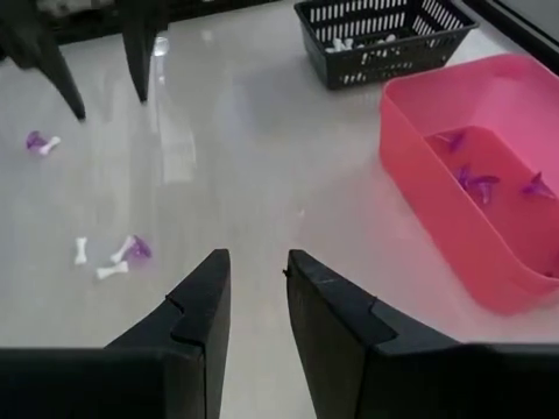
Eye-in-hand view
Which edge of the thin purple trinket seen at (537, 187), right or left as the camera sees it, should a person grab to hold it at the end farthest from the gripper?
Right
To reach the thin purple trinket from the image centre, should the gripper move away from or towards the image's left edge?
Away from
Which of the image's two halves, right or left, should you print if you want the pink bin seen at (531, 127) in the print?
Right
